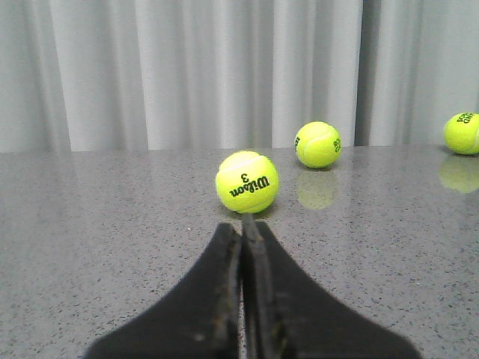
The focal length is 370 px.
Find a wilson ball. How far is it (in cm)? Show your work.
Location: (246, 182)
Edge pixels: (215, 182), (279, 182)
Size in the image = 279 - 215 = 64 px
Real size ~ 6.8 cm
Depth = focal length * real size / size in the image = 370 * 6.8 / 64 = 39.3 cm
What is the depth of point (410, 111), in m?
0.678
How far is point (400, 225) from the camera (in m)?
0.368
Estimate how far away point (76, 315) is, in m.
0.256
